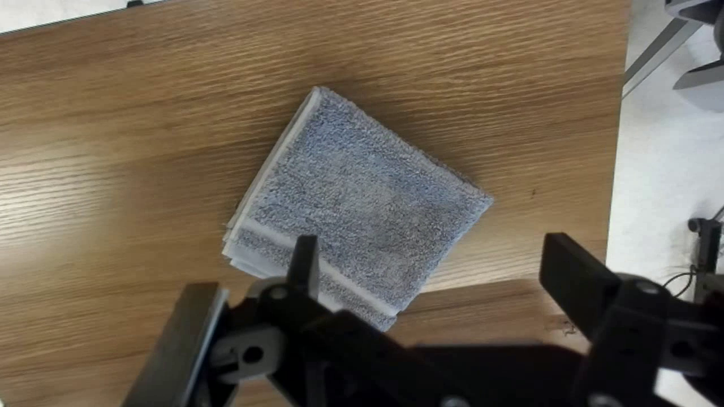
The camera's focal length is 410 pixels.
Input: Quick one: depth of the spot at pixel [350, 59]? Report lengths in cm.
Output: Its depth is about 32.7 cm.
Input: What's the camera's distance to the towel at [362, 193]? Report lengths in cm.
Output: Close to 34.8 cm.
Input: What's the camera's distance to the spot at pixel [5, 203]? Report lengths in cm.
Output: 36.5 cm or so.
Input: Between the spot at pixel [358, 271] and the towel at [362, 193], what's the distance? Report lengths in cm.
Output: approx 7.4 cm
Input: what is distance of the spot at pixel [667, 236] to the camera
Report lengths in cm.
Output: Depth: 149.0 cm.
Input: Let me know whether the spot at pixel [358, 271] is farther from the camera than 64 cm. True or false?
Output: false
